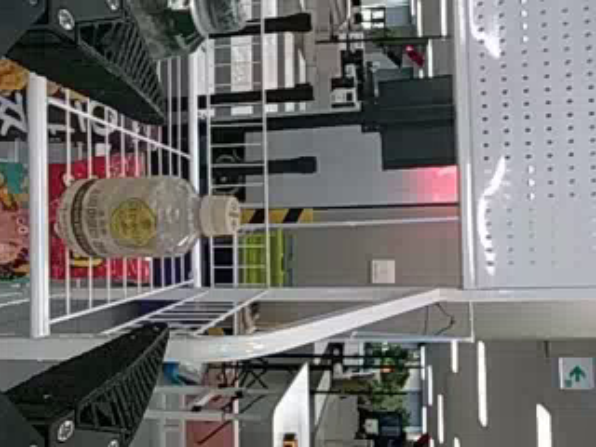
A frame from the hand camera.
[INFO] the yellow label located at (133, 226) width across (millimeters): 34
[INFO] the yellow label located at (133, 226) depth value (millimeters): 289
